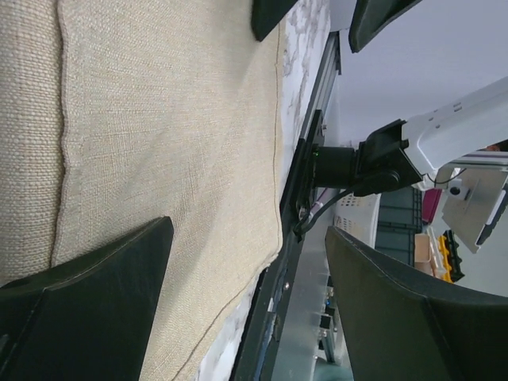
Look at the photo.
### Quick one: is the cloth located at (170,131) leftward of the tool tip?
yes

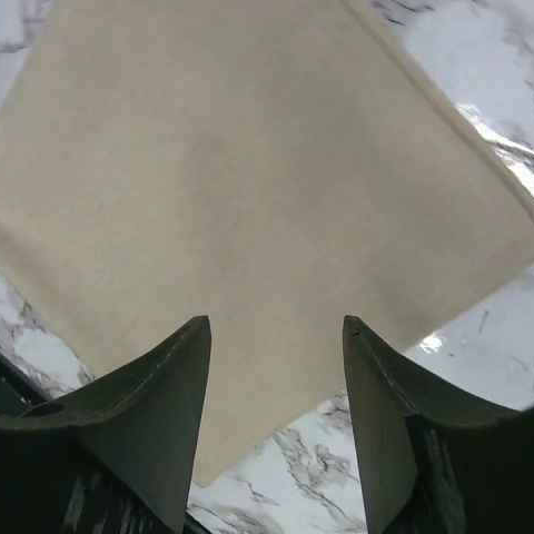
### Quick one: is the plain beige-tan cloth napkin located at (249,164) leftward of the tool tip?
yes

